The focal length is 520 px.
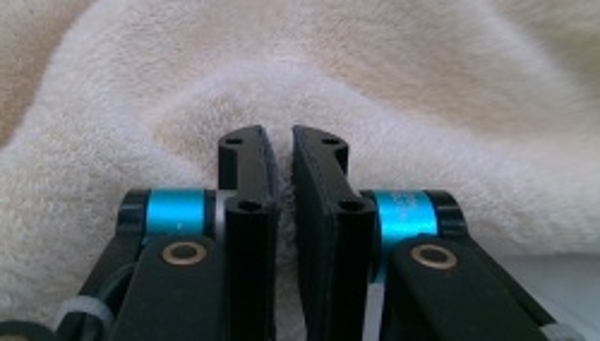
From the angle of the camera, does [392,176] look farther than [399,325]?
Yes

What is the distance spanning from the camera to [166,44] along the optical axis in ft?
0.404

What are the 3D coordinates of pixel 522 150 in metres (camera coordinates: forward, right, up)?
(0.139, 0.055, 0.005)

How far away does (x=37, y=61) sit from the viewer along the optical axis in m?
0.116

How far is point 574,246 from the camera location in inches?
4.93

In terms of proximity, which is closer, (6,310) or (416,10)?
(6,310)

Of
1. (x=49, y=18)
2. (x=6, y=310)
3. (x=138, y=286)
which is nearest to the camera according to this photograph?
(x=138, y=286)

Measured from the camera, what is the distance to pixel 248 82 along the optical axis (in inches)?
4.77

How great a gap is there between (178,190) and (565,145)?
104mm

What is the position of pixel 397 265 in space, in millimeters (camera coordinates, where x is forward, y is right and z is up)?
(73, 13, -13)

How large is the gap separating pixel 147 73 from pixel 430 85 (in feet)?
0.255

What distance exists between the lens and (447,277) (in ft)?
0.230

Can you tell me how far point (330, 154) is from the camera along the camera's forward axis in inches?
3.80

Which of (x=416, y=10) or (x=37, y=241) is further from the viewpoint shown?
(x=416, y=10)

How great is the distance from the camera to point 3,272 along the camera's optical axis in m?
0.088

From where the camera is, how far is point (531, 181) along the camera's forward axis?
12.6 cm

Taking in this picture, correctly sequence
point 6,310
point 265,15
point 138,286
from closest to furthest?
point 138,286 → point 6,310 → point 265,15

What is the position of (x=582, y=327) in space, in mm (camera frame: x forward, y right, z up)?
(145, 71, -40)

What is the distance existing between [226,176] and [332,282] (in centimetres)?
2.9

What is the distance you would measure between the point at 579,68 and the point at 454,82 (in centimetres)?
3.8

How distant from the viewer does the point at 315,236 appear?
87mm

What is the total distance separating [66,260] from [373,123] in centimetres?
7.8
